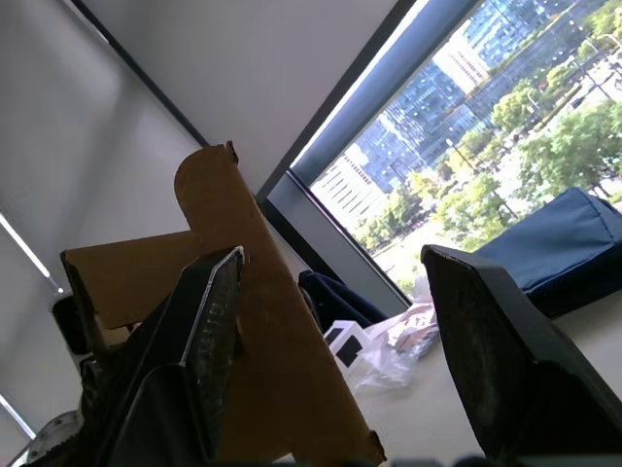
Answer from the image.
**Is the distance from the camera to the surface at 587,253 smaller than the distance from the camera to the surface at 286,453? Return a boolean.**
false

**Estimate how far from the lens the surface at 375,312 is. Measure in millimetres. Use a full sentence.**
Relative to the camera, the surface at 375,312 sits at a depth of 1055mm.

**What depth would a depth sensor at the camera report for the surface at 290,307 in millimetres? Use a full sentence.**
Judging by eye, the surface at 290,307 is 109mm from the camera.

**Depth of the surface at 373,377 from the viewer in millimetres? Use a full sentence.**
The surface at 373,377 appears at a camera distance of 644mm.

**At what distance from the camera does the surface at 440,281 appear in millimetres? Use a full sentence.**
The surface at 440,281 sits 94mm from the camera.

